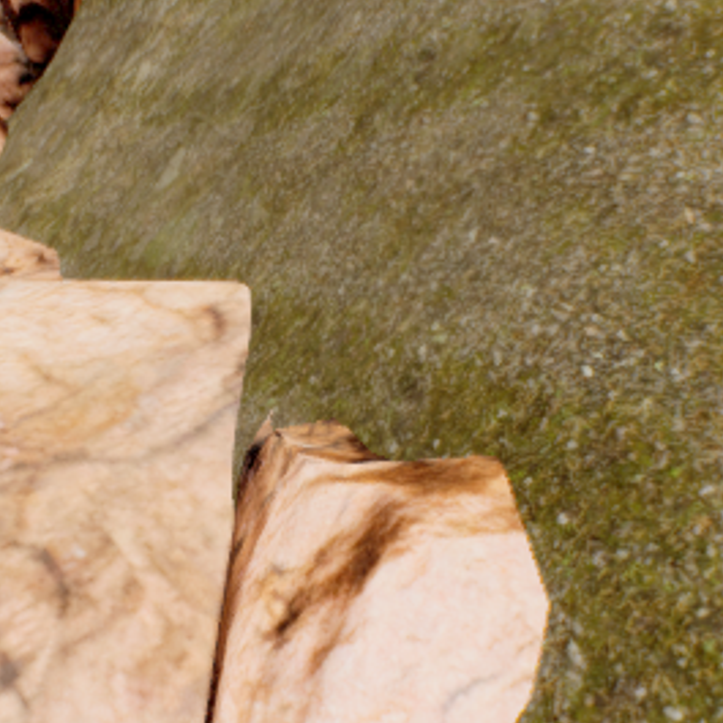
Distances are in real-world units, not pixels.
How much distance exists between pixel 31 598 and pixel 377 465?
2.97 metres

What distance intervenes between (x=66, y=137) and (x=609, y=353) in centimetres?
1765

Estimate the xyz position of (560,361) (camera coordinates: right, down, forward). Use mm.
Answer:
(1125, 4, 5256)

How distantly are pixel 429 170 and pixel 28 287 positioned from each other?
16.8ft

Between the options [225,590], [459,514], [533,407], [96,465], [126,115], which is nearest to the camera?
[459,514]

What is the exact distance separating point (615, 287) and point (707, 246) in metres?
0.53

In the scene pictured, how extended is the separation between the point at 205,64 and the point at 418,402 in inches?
488

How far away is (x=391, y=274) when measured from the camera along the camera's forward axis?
7189 mm

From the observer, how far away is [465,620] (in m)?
4.44

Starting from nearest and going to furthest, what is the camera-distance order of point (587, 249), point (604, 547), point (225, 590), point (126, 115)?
point (604, 547) → point (587, 249) → point (225, 590) → point (126, 115)

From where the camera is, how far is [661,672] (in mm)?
3792

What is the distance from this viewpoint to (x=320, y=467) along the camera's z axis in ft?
17.6

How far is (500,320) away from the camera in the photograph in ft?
19.2

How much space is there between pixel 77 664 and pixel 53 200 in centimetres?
1406

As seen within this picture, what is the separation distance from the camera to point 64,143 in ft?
64.5

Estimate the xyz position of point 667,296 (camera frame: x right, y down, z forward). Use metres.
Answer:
(1.65, -0.36, 5.06)

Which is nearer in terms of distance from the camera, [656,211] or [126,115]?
[656,211]

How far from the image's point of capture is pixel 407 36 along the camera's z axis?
9714mm

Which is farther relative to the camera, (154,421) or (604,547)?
(154,421)

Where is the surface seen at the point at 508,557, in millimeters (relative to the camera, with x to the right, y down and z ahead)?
(730, 1011, 4598)

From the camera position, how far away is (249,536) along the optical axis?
5799 millimetres

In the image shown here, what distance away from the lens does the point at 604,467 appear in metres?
4.60

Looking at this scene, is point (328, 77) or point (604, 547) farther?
point (328, 77)
